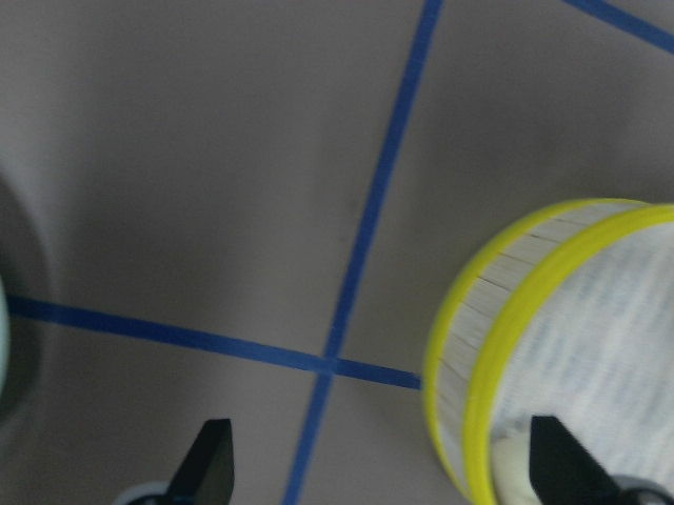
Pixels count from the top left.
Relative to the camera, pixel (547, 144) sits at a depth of 11.2 inches.
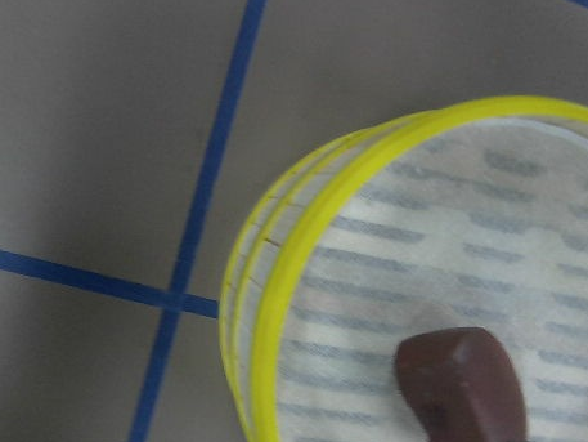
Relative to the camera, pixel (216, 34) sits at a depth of 12.7 inches.
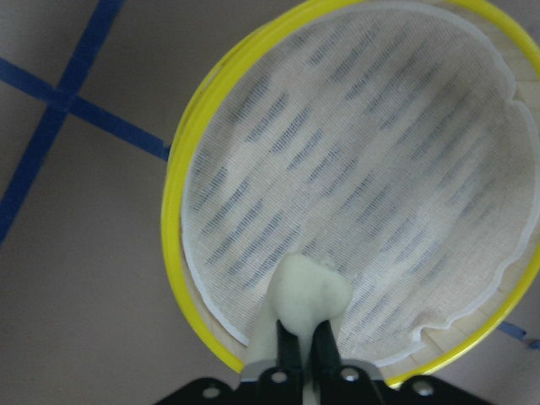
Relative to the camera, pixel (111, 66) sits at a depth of 8.0 inches.
